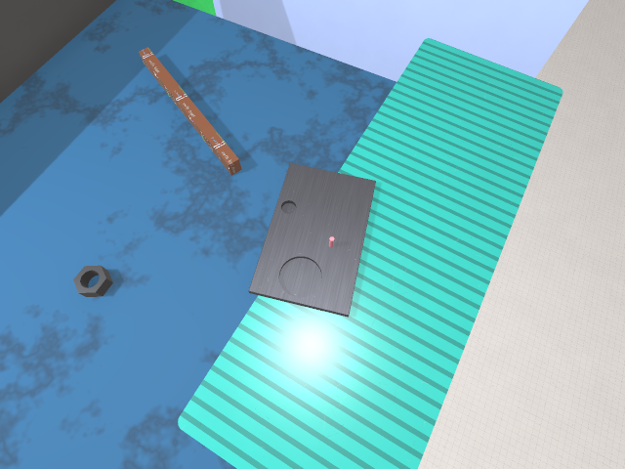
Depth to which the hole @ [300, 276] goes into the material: 0.5 cm
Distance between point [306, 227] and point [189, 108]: 23.9 cm
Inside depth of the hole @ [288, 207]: 0.7 cm
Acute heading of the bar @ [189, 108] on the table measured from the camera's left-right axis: 53 degrees
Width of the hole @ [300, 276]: 5.0 cm
